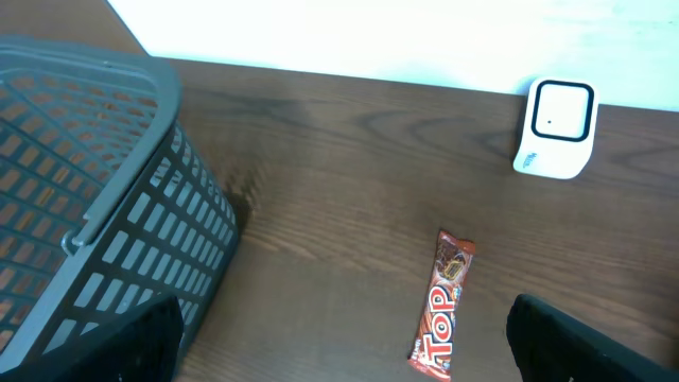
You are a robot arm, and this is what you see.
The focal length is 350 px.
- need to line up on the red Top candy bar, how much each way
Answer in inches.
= 4.3 to the right, 11.0 down
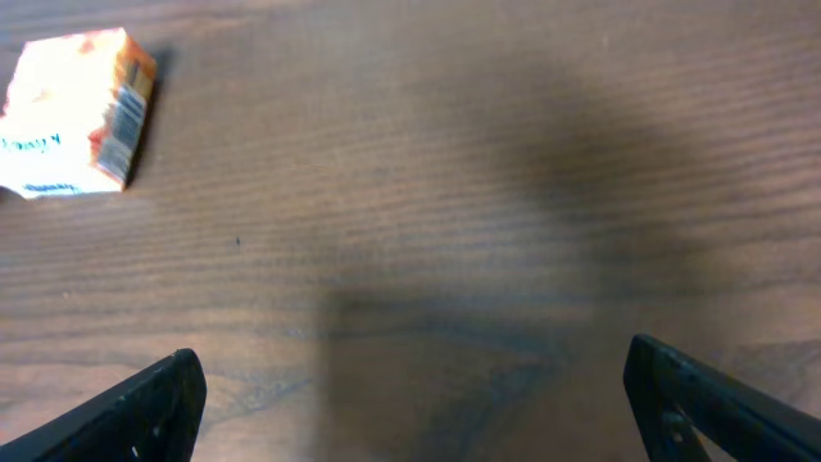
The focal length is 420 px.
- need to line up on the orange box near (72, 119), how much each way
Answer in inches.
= 5.4 to the left, 1.7 up
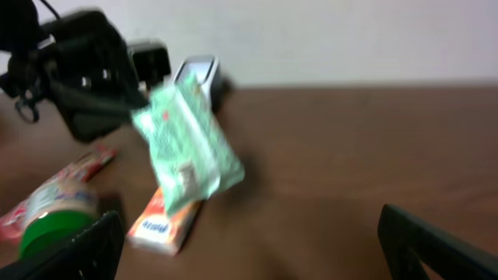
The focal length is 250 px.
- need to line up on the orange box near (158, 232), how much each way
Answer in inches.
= 3.6 to the left, 4.8 down
